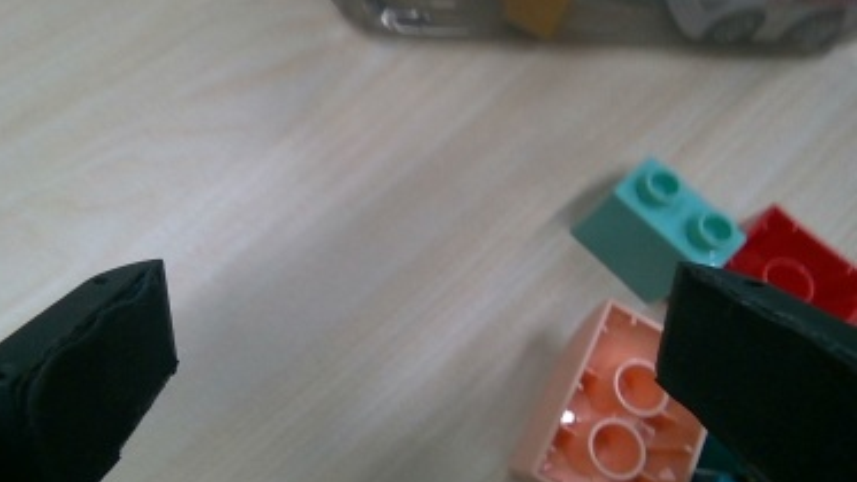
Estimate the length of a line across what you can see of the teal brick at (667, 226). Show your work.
Real size ≈ 3.1 cm
Opposite edges: (619, 275), (699, 195)
Size in pixels = √((699 − 619)² + (275 − 195)²) = 113 px
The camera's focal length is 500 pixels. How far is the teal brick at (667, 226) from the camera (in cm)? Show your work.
Depth = focal length × real size ÷ size in pixels = 500 × 3.1 ÷ 113 = 13.7 cm
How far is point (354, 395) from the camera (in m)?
0.14
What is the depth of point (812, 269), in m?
0.14
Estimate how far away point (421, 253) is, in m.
0.15
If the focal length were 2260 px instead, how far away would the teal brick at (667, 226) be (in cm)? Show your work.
Depth = focal length × real size ÷ size in pixels = 2260 × 3.1 ÷ 113 = 62.0 cm
